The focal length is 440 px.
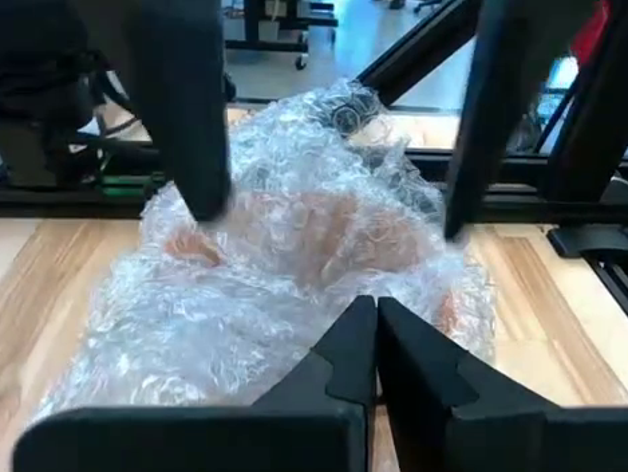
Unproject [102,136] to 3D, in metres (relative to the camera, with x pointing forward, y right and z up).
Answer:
(0.303, -0.144, 0.068)

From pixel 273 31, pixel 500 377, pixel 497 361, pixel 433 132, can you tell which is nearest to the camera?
pixel 500 377

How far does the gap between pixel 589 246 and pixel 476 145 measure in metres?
0.27

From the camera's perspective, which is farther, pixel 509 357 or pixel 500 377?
pixel 509 357

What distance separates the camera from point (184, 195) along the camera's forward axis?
0.390ft

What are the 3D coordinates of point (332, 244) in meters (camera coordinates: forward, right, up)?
(0.124, 0.006, -0.003)

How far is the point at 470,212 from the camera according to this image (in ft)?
0.34

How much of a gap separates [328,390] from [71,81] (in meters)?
0.26

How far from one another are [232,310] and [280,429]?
0.262ft

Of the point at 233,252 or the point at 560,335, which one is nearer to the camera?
the point at 233,252

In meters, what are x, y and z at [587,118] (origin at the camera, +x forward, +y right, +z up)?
(0.273, 0.179, 0.077)

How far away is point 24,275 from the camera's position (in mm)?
276

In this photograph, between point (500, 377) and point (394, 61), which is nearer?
point (500, 377)

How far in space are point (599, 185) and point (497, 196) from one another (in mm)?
71

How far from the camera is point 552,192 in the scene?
1.053 ft

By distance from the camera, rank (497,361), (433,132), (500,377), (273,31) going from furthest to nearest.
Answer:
1. (273,31)
2. (433,132)
3. (497,361)
4. (500,377)

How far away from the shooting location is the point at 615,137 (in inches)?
10.84

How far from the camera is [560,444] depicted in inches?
1.33

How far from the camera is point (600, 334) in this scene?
252mm

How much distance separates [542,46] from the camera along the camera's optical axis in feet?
0.26

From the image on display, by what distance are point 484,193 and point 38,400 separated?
0.22 meters

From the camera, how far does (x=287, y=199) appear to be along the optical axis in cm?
12.8

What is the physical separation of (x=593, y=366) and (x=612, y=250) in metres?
0.11
